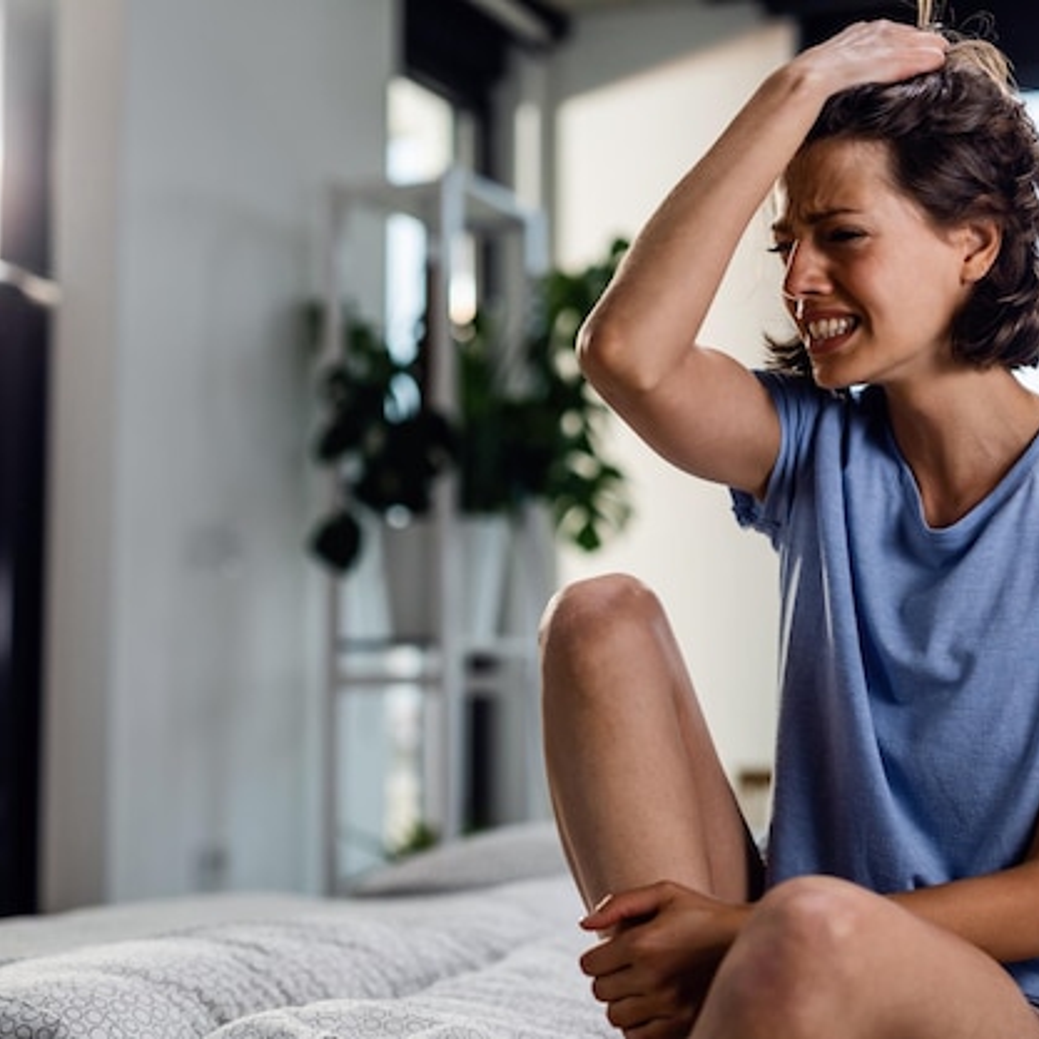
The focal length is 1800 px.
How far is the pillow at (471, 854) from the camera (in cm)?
253.5
